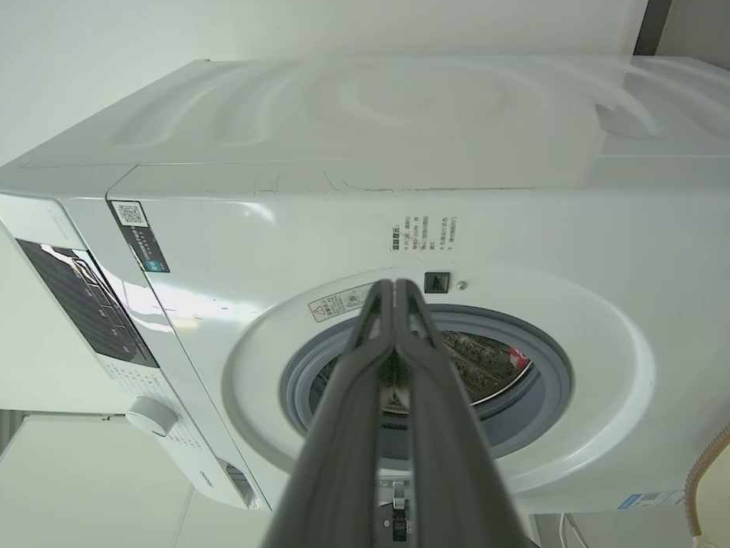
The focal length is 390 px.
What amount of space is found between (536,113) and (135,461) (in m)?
1.59

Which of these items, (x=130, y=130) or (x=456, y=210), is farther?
(x=130, y=130)

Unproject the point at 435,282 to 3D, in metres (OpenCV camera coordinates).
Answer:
(0.062, 0.007, 0.338)

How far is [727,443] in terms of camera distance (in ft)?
1.31

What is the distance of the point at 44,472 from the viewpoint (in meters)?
1.35

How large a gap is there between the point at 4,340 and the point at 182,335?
4.499 ft

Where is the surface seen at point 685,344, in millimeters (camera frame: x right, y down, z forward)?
(308, 68, 348)

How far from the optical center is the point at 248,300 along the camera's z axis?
1.109 feet

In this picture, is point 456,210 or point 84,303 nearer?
point 456,210

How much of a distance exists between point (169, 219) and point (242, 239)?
0.05 m

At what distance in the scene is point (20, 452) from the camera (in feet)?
4.61

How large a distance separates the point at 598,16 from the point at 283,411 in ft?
2.83

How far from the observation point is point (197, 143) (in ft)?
1.12

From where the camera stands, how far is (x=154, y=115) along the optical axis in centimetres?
40.6

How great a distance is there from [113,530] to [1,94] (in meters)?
1.22

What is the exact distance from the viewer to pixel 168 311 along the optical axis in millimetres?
357

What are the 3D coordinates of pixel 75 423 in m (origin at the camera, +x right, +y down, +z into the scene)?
(-1.071, 0.555, 1.470)

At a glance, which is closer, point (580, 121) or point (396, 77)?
point (580, 121)

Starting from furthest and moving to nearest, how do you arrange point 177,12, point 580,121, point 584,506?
point 177,12 > point 584,506 > point 580,121

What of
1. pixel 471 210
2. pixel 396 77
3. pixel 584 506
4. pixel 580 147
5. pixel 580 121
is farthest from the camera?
pixel 584 506

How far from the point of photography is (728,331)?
1.102 feet

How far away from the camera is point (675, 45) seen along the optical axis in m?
0.64

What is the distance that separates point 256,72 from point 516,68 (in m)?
0.39
